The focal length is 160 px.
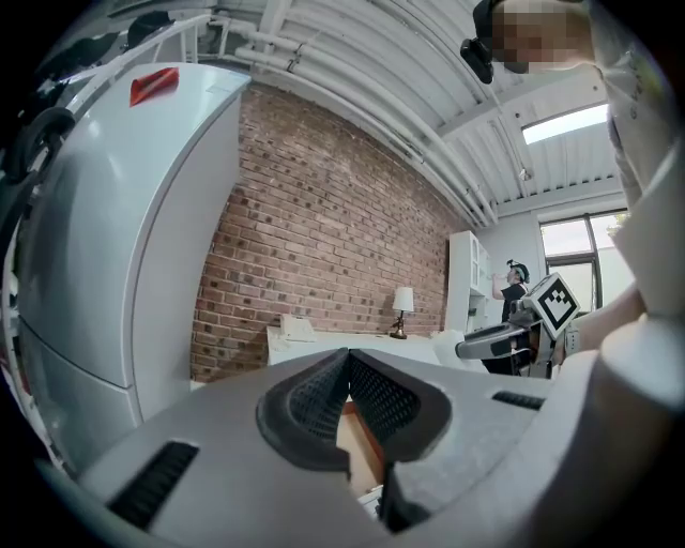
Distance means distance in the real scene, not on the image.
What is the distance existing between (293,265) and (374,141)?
1.429 m

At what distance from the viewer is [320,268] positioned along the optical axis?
981 millimetres

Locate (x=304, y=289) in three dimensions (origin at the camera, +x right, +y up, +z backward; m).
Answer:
(-0.238, -0.105, -0.923)

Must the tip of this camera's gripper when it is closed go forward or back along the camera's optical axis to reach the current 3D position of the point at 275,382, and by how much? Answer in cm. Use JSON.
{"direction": "back", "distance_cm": 5.3}

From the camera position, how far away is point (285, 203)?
2.912ft

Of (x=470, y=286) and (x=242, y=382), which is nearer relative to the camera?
(x=242, y=382)

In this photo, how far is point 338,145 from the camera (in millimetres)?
1103

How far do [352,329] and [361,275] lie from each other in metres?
0.377

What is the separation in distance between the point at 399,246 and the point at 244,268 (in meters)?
1.174

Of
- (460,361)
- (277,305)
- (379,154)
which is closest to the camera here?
(460,361)

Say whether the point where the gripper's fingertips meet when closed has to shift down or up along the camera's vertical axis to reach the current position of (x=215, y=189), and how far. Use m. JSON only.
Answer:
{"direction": "up", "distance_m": 0.372}

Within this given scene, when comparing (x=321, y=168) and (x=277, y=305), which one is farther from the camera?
(x=321, y=168)

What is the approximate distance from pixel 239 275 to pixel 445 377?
91.2cm

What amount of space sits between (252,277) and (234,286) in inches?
3.91

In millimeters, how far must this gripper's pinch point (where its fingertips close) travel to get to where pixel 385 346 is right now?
871

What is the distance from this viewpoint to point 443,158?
1.456m

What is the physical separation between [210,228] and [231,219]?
0.184 metres

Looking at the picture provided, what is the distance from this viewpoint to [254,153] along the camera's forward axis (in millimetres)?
790

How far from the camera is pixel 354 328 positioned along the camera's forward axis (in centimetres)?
107.5

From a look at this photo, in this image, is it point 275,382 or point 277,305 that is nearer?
point 275,382

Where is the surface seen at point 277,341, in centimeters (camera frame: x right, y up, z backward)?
(-26.7, -27.9, -58.3)

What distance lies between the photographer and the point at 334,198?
1.056 metres

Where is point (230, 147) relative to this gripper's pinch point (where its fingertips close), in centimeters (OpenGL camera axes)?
(-43.7, 52.1, -32.9)

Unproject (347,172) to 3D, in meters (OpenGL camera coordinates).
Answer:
(0.016, 0.759, -1.125)

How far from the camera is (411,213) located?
4.836 ft

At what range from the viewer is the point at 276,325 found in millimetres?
827

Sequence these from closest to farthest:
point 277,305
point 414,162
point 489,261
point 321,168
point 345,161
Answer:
point 277,305 < point 321,168 < point 345,161 < point 414,162 < point 489,261
